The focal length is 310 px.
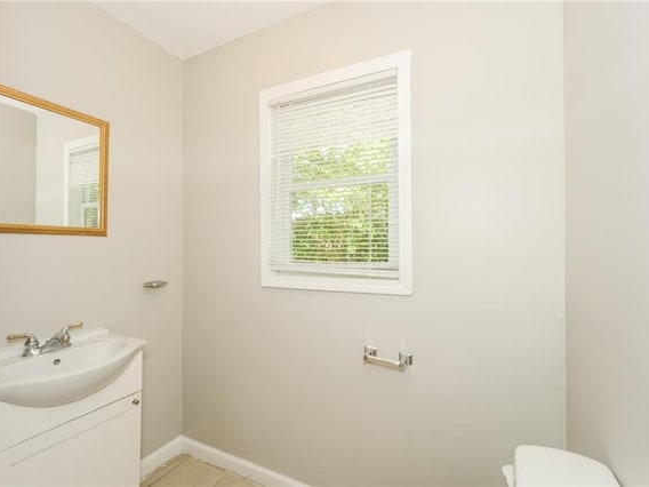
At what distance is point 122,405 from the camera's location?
56.9 inches

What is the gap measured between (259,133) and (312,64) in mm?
465

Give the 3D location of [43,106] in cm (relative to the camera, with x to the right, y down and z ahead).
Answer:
(-130, -63, 144)

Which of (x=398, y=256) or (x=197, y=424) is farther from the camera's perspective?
(x=197, y=424)

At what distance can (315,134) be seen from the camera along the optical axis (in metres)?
1.68

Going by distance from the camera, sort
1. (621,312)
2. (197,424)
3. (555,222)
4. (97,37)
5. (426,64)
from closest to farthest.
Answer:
(621,312)
(555,222)
(426,64)
(97,37)
(197,424)

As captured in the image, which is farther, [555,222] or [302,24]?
[302,24]

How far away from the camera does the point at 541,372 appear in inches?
47.1

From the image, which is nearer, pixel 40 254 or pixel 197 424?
pixel 40 254

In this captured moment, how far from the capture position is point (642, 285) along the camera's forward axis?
69cm

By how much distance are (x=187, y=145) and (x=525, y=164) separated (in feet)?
6.35

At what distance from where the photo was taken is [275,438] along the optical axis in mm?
1744

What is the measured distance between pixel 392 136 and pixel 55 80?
64.9 inches

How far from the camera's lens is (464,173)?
1323 mm

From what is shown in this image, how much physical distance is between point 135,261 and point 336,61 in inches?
62.4

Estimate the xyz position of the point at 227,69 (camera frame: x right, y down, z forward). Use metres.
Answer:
(-0.60, -1.08, 1.92)

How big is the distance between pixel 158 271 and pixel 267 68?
140cm

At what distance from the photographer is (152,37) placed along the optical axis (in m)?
1.90

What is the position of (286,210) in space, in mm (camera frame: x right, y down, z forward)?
(-218, -187, 1776)

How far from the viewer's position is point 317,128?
1677 mm

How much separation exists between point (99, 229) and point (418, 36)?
1851mm

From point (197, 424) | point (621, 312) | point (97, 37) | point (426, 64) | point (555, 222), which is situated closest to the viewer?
point (621, 312)

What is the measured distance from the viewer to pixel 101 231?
1647 millimetres
